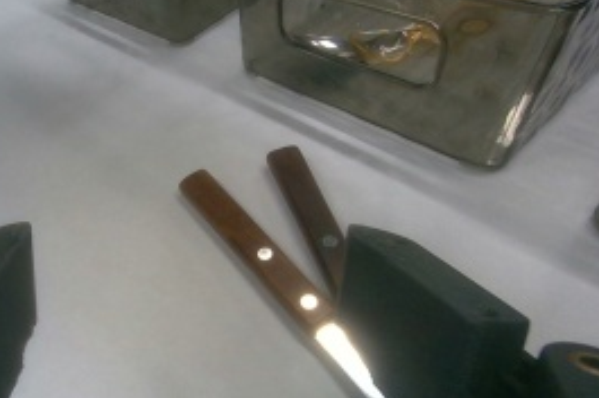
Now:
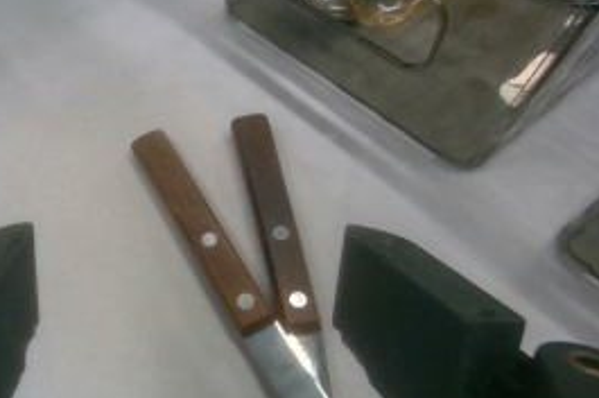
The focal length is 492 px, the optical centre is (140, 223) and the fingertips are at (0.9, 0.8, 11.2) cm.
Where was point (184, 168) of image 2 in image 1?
[230, 198]
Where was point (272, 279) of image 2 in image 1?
[329, 281]
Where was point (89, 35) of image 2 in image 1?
[124, 101]
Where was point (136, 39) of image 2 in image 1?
[168, 101]
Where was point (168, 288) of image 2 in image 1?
[231, 302]
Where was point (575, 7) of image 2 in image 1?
[554, 13]
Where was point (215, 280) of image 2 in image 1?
[275, 287]
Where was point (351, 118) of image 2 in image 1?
[374, 142]
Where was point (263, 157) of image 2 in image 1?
[301, 180]
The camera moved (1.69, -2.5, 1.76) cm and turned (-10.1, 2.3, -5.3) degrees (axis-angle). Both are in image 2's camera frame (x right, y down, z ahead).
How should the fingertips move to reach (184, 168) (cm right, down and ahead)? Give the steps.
In image 1: (230, 198)
Lens distortion: small
Corrected for the turn = (230, 198) rotated by (10.1, -2.3, 5.3) degrees = (218, 118)
Parallax in y = 118 - 168 = -50 px
Pixels from centre = 118 - 223 = -105 px
Depth = (focal length * move down - pixels from centre * move ahead) / parallax = (492 * (-2.5) - (-105) * 1.76) / (-50) = (-1230 - (-184.8)) / (-50) = -1045.2 / (-50) = 20.9 cm
Right of the camera = (x - centre x) * depth / focal length = (184 - 140) * 20.9 / 492 = 1.9 cm
Down from the camera = (y - centre y) * depth / focal length = (168 - 223) * 20.9 / 492 = -2.3 cm
From the fingertips = (right, down, depth) - fingertips = (1.9, -2.3, 20.9) - (0.9, 0.8, 11.2) = (1.0, -3.1, 9.7) cm
Would the fingertips close on that exact spot? no
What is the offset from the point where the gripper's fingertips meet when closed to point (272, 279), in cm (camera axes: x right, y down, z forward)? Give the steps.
In image 1: (329, 281)
Lens distortion: small
Corrected for the turn = (329, 281) rotated by (10.1, -2.3, 5.3) degrees = (303, 210)
Parallax in y = 210 - 279 = -69 px
Pixels from centre = 210 - 223 = -13 px
Depth = (focal length * move down - pixels from centre * move ahead) / parallax = (492 * (-2.5) - (-13) * 1.76) / (-69) = (-1230 - (-22.88)) / (-69) = -1207.12 / (-69) = 17.5 cm
Right of the camera = (x - centre x) * depth / focal length = (272 - 140) * 17.5 / 492 = 4.7 cm
Down from the camera = (y - centre y) * depth / focal length = (279 - 223) * 17.5 / 492 = 2.0 cm
From the fingertips = (right, down, depth) - fingertips = (4.7, 2.0, 17.5) - (0.9, 0.8, 11.2) = (3.8, 1.2, 6.3) cm
Would the fingertips close on that exact spot? no
